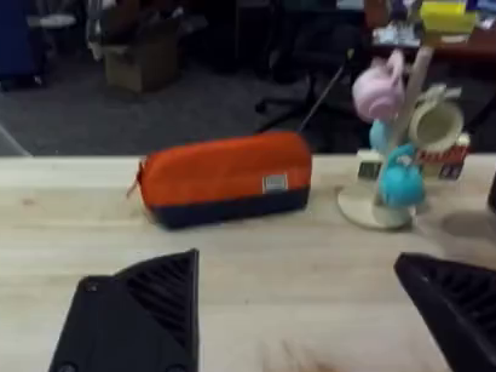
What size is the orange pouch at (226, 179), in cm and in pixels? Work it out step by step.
True span ≈ 23.2 cm
Edge pixels: (141, 193), (311, 166)
Span in the image = √((311 - 141)² + (193 - 166)²) = 172 px
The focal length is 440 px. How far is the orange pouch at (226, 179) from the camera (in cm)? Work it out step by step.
Distance from the camera = focal length × true span / span in the image = 440 × 23.2 / 172 = 59.3 cm
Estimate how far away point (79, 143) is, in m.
2.658
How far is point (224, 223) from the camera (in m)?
0.594
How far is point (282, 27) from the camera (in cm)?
235.1
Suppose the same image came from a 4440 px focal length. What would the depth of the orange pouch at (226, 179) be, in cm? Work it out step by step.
Distance from the camera = focal length × true span / span in the image = 4440 × 23.2 / 172 = 598.9 cm
